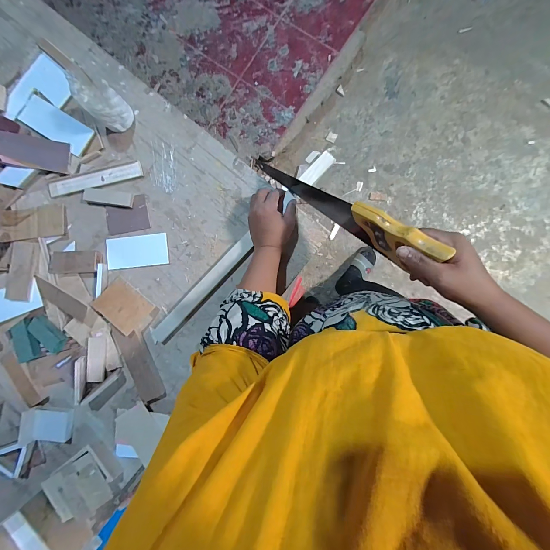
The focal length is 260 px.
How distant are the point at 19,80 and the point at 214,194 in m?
0.49

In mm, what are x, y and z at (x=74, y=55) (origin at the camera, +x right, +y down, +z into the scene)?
(-421, -461, 551)

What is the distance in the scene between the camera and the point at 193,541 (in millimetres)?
149

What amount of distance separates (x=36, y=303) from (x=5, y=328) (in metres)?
0.09

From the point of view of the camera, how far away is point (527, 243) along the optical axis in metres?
1.12

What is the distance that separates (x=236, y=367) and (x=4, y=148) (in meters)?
0.68

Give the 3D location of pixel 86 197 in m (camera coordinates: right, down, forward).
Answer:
(-0.392, -0.162, 0.546)

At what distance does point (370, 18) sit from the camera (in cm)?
113.2

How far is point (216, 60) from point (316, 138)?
52.9cm

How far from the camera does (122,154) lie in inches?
21.76

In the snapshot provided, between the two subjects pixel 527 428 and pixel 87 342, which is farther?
pixel 87 342

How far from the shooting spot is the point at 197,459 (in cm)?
18.5

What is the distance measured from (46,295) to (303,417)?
60.2cm

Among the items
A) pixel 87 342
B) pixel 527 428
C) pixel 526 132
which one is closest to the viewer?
pixel 527 428

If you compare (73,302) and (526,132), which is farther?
(526,132)

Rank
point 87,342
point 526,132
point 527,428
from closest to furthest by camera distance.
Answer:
point 527,428 < point 87,342 < point 526,132

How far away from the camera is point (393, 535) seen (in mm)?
135

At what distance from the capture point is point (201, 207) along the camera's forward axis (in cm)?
54.2

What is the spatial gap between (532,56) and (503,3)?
25.1 cm

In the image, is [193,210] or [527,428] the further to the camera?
[193,210]

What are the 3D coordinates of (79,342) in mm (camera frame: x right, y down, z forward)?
(-396, 137, 532)

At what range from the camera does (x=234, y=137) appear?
111.2 cm

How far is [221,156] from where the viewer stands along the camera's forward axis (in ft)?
1.77
